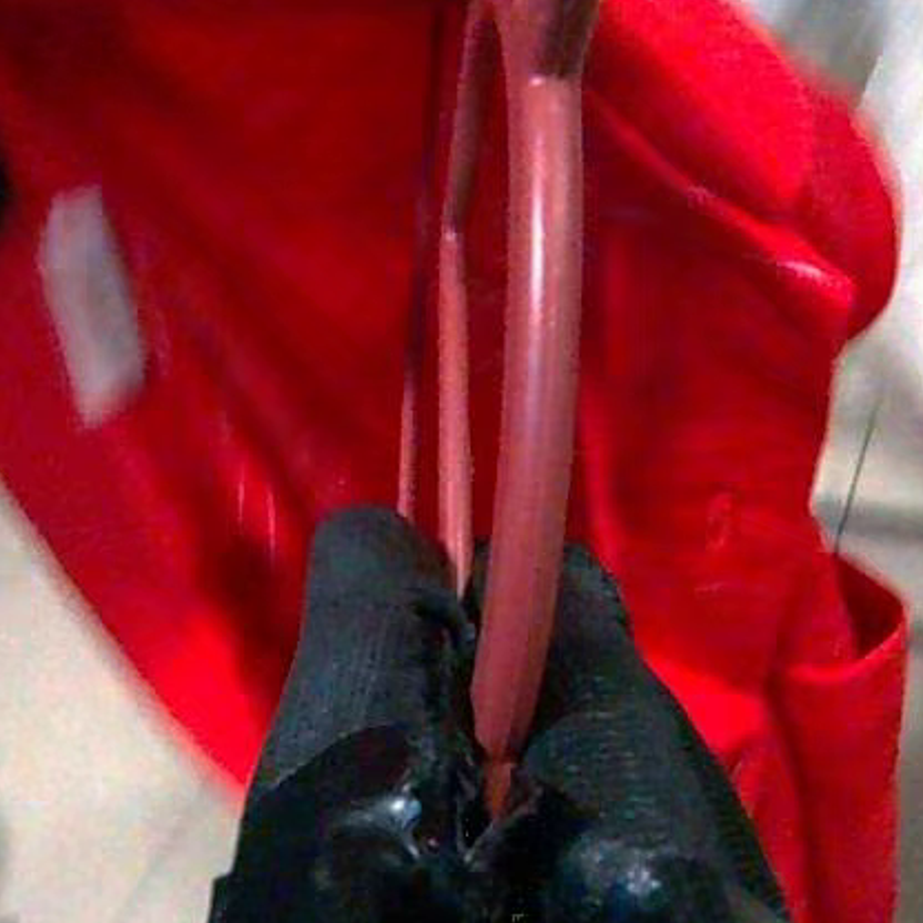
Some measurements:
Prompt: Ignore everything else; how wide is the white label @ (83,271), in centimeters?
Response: 1.4 cm

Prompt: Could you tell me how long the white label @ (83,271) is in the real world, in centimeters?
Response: 3.9 cm

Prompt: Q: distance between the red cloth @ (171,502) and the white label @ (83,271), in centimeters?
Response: 4.9 cm

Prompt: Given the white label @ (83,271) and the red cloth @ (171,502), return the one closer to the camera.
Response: the white label

